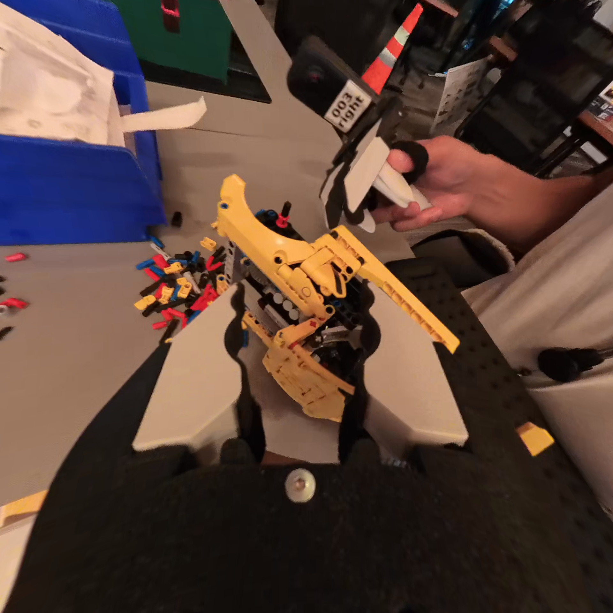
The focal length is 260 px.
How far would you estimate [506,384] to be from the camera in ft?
0.945

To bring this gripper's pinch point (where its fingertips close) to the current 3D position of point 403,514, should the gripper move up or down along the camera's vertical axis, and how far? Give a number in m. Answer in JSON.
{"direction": "down", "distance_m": 0.052}

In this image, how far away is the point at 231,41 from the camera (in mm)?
519

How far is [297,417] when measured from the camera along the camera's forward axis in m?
0.219

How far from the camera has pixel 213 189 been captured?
31.0cm

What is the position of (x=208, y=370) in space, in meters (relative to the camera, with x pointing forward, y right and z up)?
(0.079, -0.030, -0.020)

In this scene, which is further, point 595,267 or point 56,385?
point 595,267

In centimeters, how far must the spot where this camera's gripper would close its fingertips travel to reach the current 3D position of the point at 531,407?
30.6

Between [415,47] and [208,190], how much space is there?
13.888ft

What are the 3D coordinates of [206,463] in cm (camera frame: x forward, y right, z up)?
(6.6, -2.6, -4.0)

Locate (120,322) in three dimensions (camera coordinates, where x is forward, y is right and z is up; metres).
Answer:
(0.208, -0.151, -0.013)

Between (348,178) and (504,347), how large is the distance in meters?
0.305

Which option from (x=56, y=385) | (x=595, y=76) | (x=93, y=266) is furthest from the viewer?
(x=595, y=76)

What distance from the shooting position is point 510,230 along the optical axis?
1.000 ft

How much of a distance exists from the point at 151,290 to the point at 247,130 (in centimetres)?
30.7

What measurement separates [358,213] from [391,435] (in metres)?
0.200

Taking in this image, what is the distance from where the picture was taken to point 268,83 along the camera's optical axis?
19.23 inches

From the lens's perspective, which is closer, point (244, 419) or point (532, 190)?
point (244, 419)

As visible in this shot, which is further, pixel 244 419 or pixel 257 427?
pixel 257 427

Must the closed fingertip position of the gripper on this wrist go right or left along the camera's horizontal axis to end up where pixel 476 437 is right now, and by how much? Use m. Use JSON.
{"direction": "right", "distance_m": 0.041}

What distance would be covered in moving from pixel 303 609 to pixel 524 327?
1.254 feet

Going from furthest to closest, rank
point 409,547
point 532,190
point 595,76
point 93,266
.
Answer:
point 595,76 → point 532,190 → point 93,266 → point 409,547

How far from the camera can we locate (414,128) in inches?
96.82

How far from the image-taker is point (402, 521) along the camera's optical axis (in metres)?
0.045

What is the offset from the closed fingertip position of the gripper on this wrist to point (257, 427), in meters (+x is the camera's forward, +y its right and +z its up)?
(0.051, -0.039, -0.110)

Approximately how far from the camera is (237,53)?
503 mm

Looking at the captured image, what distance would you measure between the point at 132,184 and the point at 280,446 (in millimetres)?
227
